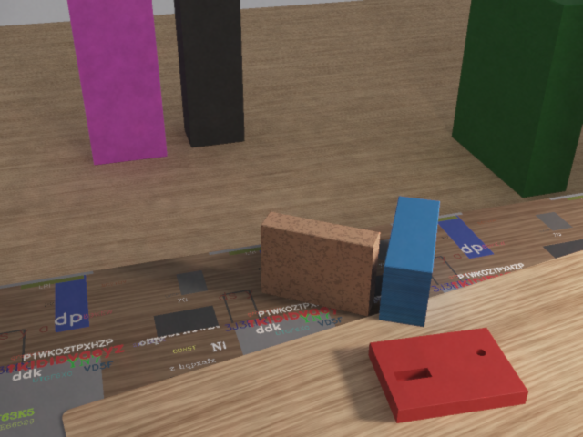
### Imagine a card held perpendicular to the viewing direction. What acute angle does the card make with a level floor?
about 58°

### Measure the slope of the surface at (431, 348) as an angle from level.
about 0°

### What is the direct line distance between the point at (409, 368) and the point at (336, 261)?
about 5 in

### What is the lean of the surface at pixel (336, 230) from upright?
about 90°

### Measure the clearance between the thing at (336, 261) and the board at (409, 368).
about 2 in

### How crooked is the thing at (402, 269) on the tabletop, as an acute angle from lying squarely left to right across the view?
about 77°

